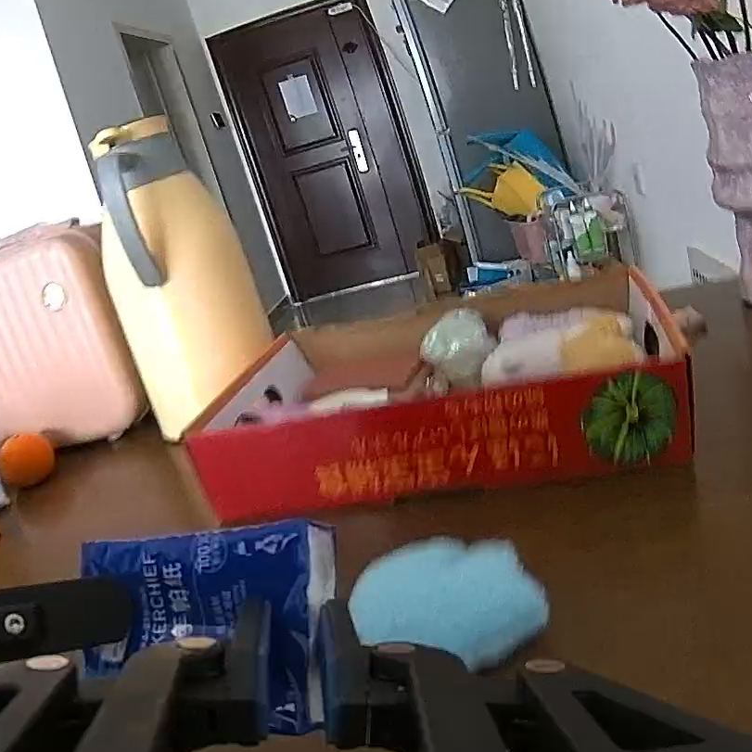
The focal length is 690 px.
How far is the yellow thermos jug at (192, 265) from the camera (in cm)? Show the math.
True size ≈ 13.4 cm
Endpoints: (110, 296), (241, 248)
Apparent size = √((241 - 110)² + (296 - 248)²) = 140 px
Distance = focal length · true size / apparent size = 690 · 13.4 / 140 = 66.0 cm
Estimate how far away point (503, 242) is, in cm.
297.6
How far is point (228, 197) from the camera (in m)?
4.407
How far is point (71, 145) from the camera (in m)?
2.696
